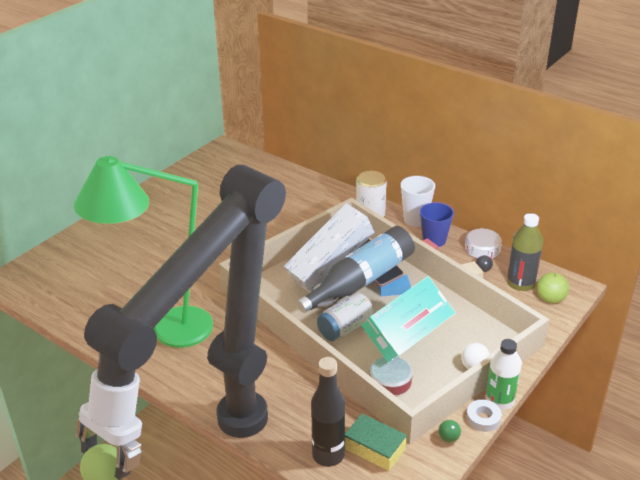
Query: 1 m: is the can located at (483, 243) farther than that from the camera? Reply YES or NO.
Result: YES
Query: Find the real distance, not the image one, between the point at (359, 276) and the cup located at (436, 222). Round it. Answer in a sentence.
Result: The distance of the point at (359, 276) from the cup located at (436, 222) is about 0.3 m.
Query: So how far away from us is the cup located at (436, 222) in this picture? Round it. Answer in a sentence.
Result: The cup located at (436, 222) is at a depth of 2.1 m.
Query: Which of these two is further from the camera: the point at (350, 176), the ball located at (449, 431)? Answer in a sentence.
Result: Ranking the point at (350, 176) and the ball located at (449, 431) by depth, the farther comes out as the point at (350, 176).
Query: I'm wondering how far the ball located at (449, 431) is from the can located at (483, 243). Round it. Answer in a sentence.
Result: The distance separating the can located at (483, 243) and the ball located at (449, 431) is roughly 0.6 m.
